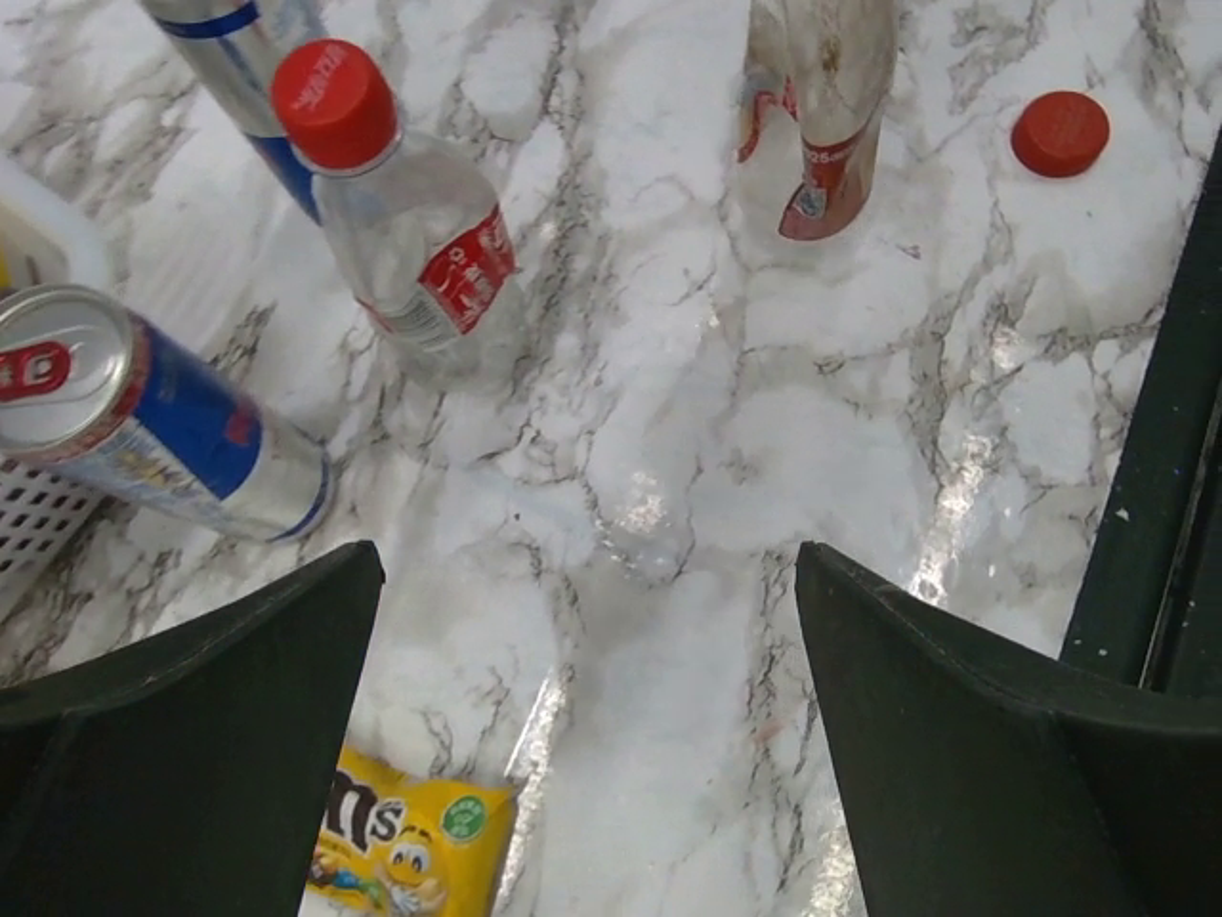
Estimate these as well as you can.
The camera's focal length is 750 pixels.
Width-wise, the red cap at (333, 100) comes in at 3cm.
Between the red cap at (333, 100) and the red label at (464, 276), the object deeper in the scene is the red label.
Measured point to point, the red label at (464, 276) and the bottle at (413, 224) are 3cm apart.
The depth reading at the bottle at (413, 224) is 23cm.
